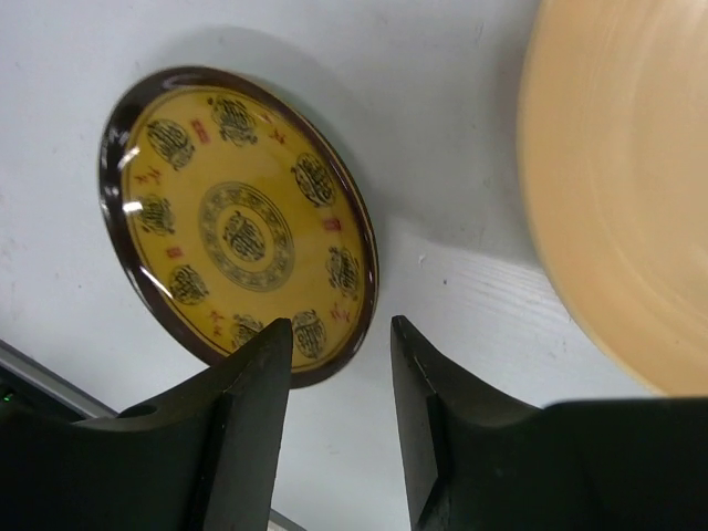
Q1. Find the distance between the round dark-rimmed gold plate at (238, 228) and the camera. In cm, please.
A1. 20.4 cm

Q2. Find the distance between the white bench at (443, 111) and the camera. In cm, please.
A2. 15.3 cm

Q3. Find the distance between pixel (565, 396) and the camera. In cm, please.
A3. 18.0 cm

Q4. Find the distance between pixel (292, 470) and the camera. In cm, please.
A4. 28.6 cm

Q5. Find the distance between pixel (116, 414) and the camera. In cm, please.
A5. 35.9 cm

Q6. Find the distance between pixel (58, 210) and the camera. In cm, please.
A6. 27.3 cm

